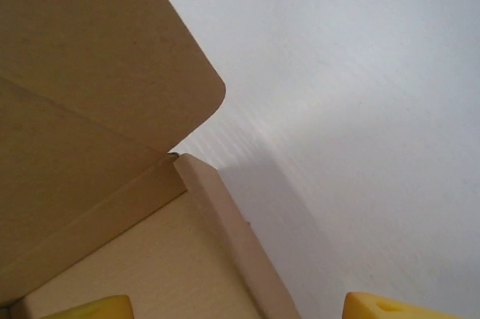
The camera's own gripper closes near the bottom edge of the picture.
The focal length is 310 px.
In the gripper's camera frame, the direction toward the box at pixel (93, 87) is up.
To reach the box at pixel (93, 87), the hand has to go left.
